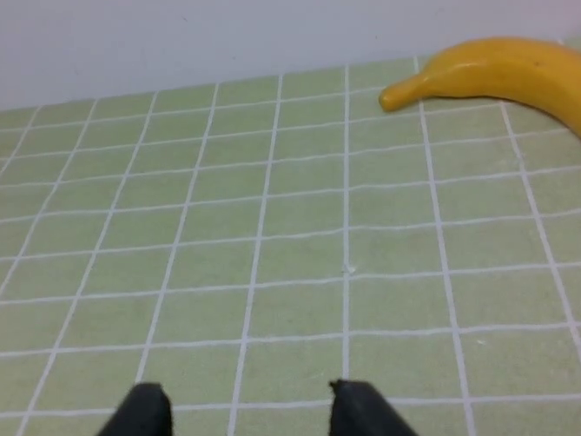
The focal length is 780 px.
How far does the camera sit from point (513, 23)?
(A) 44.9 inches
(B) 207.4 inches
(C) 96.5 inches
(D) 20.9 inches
D
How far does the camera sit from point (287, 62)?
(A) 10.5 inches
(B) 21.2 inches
B
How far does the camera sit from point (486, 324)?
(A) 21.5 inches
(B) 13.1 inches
B
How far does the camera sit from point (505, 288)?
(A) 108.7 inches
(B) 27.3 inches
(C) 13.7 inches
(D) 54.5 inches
C
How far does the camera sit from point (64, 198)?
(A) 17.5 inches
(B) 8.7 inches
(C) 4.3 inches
A
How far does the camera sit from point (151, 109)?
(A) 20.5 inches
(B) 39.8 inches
A
